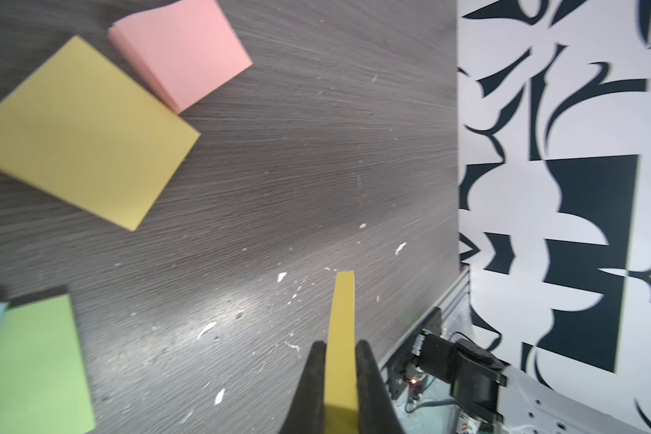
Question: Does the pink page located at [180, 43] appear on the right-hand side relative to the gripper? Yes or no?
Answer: No.

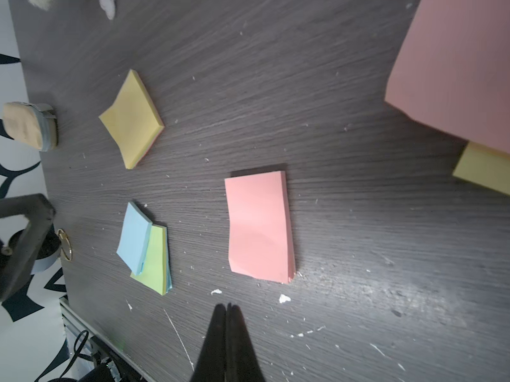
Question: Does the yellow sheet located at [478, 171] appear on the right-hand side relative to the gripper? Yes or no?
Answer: Yes.

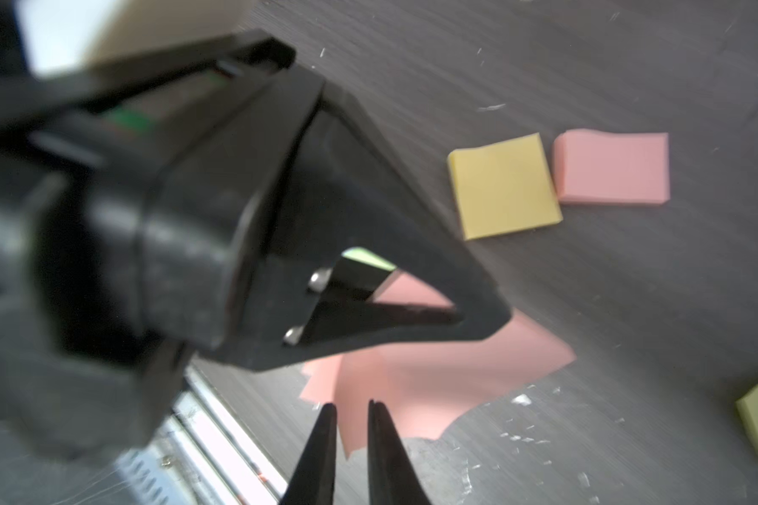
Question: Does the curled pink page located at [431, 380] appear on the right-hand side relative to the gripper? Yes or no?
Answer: Yes.

